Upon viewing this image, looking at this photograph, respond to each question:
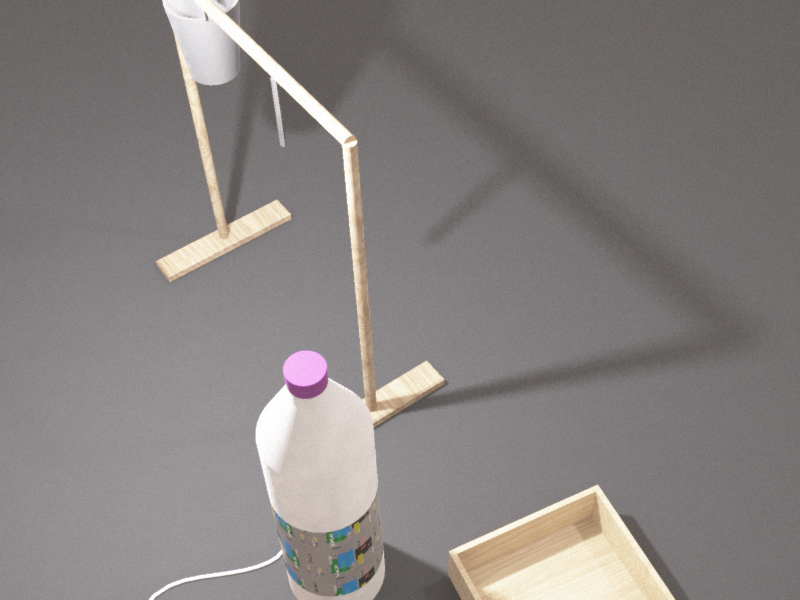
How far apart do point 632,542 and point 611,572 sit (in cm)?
4.6

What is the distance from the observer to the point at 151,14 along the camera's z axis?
1.55m

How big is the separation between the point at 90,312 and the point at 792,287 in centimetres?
76.5

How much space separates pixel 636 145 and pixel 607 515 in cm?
53.6

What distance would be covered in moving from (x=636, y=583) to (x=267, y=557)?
33.4cm

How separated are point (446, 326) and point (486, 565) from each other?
0.28m

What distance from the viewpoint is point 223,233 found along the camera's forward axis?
1.25m

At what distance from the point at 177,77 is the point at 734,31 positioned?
0.75m

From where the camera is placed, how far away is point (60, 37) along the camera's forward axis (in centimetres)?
152.3

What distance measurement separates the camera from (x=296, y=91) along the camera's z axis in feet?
2.83

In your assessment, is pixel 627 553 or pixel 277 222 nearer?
pixel 627 553

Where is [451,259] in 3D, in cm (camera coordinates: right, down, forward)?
(5.8, -4.5, 124.4)

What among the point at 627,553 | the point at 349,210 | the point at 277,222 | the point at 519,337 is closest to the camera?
the point at 349,210

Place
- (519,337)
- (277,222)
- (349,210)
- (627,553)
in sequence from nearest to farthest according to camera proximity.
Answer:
(349,210)
(627,553)
(519,337)
(277,222)

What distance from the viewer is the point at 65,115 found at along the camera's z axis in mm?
1419

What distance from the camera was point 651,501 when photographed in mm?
1043

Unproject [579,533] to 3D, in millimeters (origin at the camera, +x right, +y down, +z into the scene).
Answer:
(165, 215, 1020)

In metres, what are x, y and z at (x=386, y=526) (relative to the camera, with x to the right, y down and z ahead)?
(-0.013, 0.211, 1.034)

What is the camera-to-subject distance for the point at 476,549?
97.5cm

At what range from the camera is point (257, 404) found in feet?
3.69

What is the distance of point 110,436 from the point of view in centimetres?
110.5

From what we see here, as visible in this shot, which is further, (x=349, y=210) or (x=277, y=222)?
(x=277, y=222)
